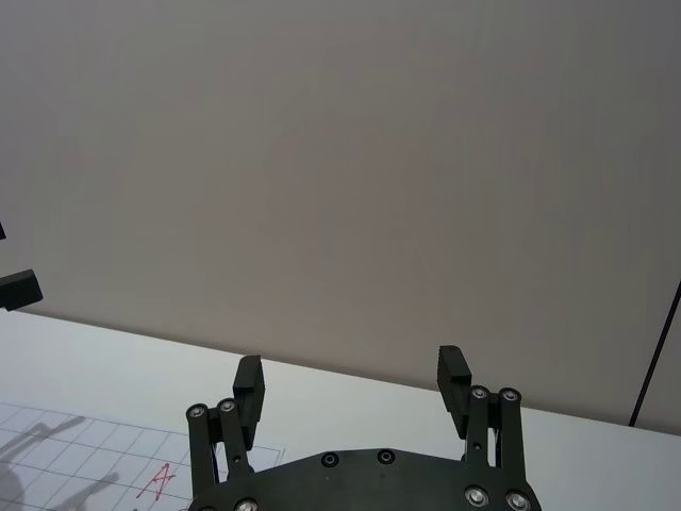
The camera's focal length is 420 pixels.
1. Please compute the straight-line distance between the point at (181, 274) and the point at (474, 145). Give it in cm.
~34.0 cm
2. Please compute the straight-line distance between the point at (651, 77) and the point at (203, 332). Give it in cm.
~49.8 cm
3. Please compute the straight-line distance between the point at (324, 167) and the point at (175, 336). Give it in cm.
~28.7 cm
